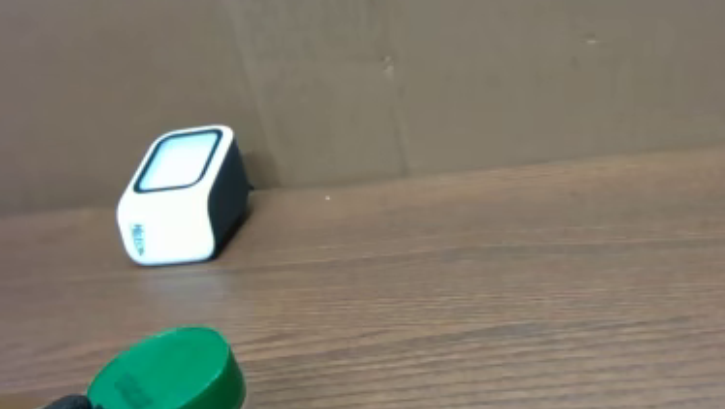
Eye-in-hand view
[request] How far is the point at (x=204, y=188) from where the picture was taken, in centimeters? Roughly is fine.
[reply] Approximately 57 cm
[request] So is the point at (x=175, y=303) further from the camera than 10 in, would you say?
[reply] Yes
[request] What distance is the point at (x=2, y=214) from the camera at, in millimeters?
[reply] Approximately 855 mm
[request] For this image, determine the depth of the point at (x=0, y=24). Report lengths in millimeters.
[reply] Approximately 714 mm
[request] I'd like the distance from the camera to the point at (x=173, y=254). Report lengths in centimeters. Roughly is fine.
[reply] Approximately 58 cm
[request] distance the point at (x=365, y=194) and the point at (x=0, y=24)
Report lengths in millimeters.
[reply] Approximately 436 mm
